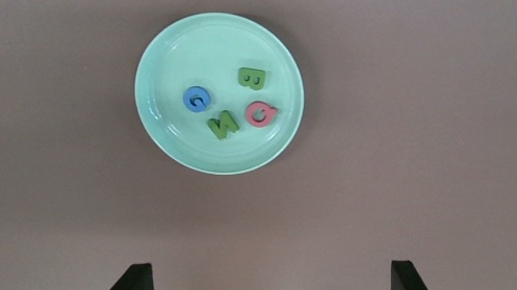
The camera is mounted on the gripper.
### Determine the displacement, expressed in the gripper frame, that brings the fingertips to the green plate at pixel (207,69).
9.5 centimetres left, then 8.6 centimetres up, then 33.2 centimetres forward

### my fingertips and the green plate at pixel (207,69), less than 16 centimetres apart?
no

